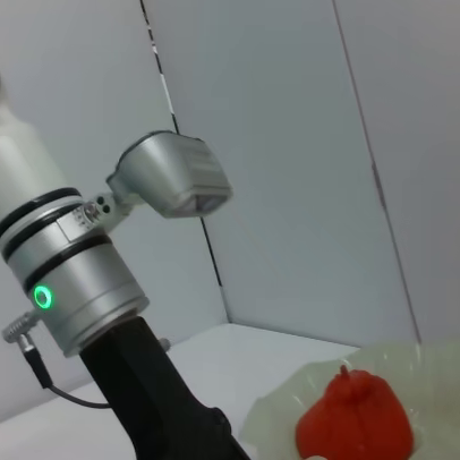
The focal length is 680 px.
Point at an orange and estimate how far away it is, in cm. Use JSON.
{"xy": [354, 424], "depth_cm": 51.5}
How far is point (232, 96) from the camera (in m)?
0.872
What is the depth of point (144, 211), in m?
0.999
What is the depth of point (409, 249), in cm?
68.0
